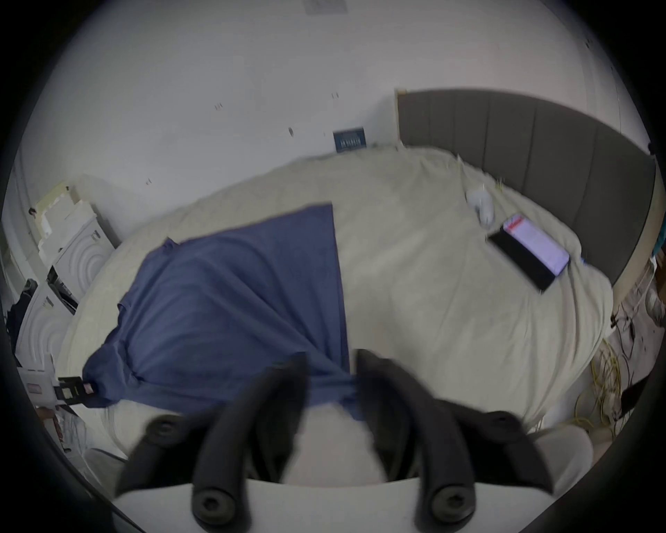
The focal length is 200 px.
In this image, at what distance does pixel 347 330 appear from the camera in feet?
0.778

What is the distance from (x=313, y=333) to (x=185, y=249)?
0.457 m

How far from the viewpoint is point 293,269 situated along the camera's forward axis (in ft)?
1.052

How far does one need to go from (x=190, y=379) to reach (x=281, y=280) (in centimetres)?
21.3

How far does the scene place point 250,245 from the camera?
385 millimetres

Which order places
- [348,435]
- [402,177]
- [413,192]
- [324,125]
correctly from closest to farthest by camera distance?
1. [348,435]
2. [413,192]
3. [402,177]
4. [324,125]

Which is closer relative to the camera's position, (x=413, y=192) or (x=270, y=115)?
(x=413, y=192)

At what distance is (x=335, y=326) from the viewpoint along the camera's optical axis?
24.3 centimetres

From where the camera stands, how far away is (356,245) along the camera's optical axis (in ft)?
1.096

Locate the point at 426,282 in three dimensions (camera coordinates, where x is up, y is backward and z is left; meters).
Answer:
(-0.022, -0.259, -0.132)

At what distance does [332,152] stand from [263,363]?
1.112 metres

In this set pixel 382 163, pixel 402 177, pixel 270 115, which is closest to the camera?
pixel 402 177

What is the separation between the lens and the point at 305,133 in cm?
90.8

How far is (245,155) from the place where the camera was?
3.020 feet

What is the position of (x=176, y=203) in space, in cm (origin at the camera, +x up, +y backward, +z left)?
(41.3, -97.8, 102.0)

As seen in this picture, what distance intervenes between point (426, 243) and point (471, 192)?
213 mm

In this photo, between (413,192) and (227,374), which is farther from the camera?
(413,192)

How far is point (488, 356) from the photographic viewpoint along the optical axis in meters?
0.169

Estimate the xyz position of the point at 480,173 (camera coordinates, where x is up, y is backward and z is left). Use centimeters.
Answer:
(25.9, -40.4, -40.8)

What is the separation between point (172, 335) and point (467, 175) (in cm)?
76.7

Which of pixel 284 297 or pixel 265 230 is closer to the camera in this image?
pixel 284 297

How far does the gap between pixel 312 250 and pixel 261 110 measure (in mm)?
961

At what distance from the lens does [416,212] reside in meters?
0.365
